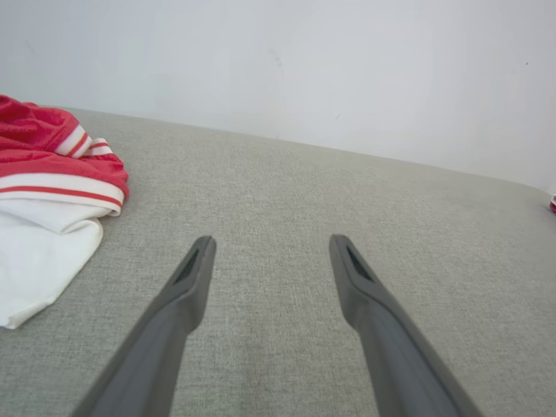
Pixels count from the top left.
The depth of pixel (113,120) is 33cm.
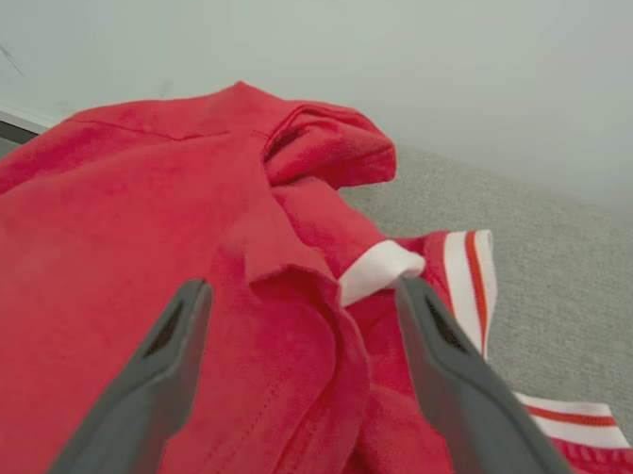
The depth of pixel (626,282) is 23cm.
